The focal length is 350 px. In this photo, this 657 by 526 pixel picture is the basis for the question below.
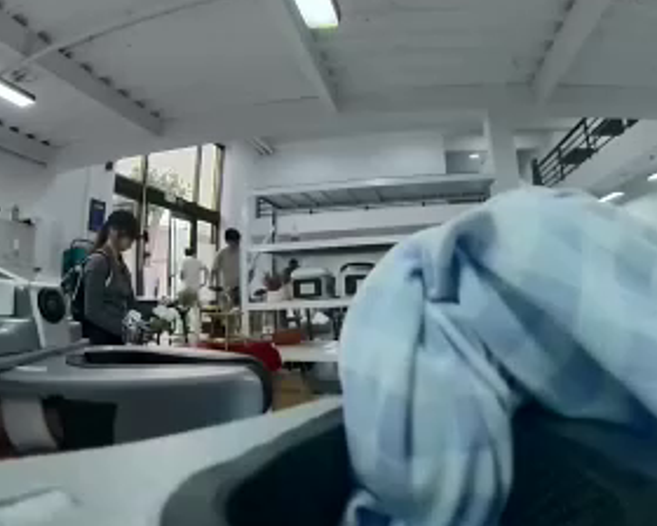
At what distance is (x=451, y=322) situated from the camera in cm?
7.6

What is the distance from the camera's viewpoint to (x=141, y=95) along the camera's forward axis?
324.4 centimetres

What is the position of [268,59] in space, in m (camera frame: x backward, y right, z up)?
(-2.736, -0.562, 1.640)

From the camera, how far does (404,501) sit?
0.074m

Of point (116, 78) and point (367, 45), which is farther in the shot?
point (116, 78)

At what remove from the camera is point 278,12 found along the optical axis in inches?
79.81

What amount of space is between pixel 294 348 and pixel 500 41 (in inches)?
113.83

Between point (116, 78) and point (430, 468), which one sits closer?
point (430, 468)

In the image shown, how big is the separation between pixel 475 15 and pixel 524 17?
374mm

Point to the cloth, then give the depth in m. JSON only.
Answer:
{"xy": [559, 311], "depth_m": 0.063}

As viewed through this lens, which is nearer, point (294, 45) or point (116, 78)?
point (294, 45)

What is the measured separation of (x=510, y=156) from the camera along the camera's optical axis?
2707 mm

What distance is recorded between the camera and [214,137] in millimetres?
3604

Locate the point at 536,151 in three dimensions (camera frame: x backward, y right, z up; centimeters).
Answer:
(-508.8, 343.8, 189.7)

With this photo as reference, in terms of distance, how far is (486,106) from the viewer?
284.0cm

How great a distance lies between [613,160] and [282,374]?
16.773 ft

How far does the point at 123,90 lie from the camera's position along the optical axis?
3.139m

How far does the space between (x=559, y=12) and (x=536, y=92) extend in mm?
982
